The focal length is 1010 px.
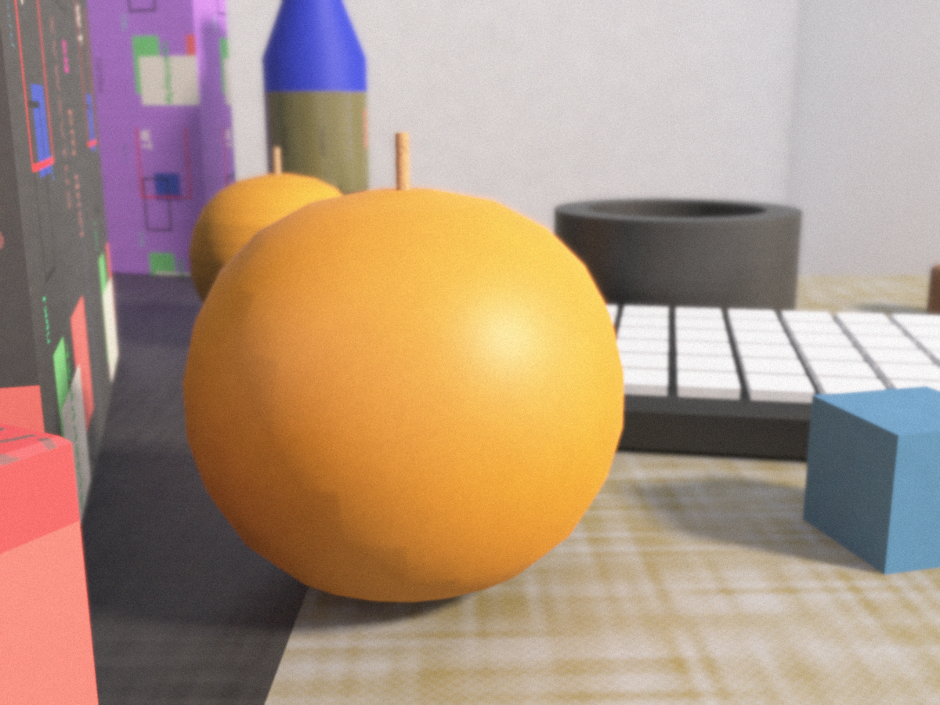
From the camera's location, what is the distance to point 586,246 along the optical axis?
0.407 meters

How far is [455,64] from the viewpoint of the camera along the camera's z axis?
327.1 cm

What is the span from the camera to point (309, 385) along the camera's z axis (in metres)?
0.155

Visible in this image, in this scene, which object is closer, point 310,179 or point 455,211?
point 455,211

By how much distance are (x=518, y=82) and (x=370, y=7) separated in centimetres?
54.6

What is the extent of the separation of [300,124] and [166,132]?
0.096 m

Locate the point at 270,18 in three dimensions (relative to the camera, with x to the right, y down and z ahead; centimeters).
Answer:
(-59.7, -100.1, 303.6)

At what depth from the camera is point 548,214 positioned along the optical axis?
11.497 ft

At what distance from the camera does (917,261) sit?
326.3 centimetres

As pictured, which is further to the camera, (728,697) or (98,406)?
(98,406)

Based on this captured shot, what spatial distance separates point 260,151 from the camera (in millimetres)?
3110

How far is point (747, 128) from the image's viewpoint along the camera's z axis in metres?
3.717

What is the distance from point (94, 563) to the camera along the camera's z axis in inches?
8.13

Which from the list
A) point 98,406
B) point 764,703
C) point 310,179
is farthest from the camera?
point 310,179

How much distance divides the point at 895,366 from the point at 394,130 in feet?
10.041

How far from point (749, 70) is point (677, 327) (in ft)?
11.799

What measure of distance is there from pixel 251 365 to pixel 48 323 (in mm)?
54

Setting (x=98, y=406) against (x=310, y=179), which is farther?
(x=310, y=179)

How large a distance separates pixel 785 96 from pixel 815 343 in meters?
3.706

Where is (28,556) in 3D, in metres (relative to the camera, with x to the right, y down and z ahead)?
(-0.042, 0.020, 0.097)

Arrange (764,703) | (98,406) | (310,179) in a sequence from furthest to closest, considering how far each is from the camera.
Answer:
(310,179), (98,406), (764,703)

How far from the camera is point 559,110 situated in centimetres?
343.5

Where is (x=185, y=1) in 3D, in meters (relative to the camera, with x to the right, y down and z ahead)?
(-0.147, -0.181, 0.522)
